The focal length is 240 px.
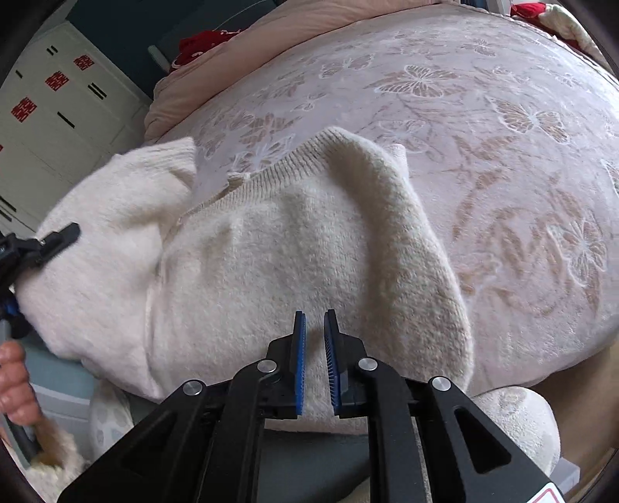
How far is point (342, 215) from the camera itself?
0.482ft

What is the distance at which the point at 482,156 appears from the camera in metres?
0.16

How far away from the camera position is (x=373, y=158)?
0.14m

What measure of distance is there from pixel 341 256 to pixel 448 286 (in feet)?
0.20

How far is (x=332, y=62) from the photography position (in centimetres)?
38.5

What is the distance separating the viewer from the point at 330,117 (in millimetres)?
276

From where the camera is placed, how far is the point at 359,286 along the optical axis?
125mm

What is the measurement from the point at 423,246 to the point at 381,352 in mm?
54

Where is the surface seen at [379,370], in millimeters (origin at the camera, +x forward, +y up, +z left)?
(74, -37, -23)

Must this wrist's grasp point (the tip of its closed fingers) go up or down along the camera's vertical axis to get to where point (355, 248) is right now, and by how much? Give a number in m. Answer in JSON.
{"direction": "up", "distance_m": 0.044}

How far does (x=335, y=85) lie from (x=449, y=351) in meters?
0.41

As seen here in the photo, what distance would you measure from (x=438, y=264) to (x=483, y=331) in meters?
0.06

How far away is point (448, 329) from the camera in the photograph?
0.09 meters

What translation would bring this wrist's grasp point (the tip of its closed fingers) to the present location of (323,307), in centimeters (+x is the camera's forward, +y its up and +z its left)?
(0.3, 1.2, -0.5)

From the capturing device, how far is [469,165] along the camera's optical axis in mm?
160

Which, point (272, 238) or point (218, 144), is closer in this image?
point (272, 238)

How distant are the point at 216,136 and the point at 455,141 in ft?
1.52

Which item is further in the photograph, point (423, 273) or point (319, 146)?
point (319, 146)

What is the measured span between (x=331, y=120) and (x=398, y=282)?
0.26m

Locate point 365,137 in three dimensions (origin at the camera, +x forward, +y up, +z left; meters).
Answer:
(0.230, 0.136, -0.059)

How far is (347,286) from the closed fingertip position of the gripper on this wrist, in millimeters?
30

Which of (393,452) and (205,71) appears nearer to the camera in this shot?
(393,452)

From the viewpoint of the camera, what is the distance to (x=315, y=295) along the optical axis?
13.6 centimetres

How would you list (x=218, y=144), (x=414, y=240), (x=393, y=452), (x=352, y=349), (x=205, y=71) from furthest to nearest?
1. (x=205, y=71)
2. (x=218, y=144)
3. (x=414, y=240)
4. (x=352, y=349)
5. (x=393, y=452)

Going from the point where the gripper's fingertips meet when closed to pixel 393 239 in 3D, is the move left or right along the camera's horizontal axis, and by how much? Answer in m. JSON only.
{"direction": "right", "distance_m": 0.041}

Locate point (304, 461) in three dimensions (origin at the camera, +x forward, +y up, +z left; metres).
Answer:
(0.128, -0.142, 0.005)

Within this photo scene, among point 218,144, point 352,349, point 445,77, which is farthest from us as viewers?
point 218,144
